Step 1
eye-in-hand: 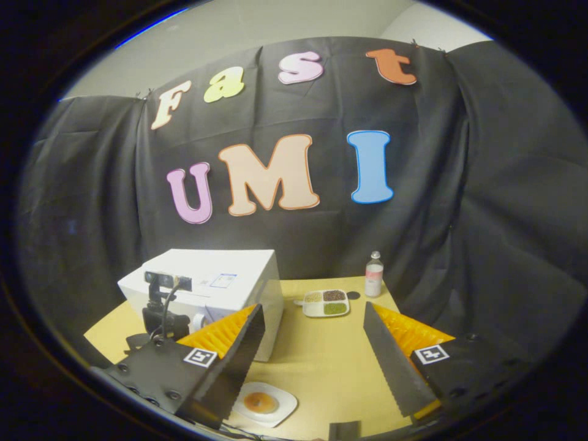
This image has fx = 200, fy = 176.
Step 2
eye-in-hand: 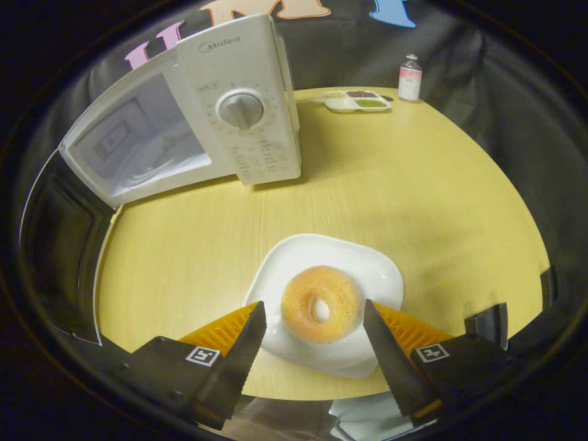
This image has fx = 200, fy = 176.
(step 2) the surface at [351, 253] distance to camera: 19.0 centimeters
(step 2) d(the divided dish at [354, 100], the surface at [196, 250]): 47.0 centimeters
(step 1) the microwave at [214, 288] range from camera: 38.6 centimeters
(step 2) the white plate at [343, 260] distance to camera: 18.8 centimeters
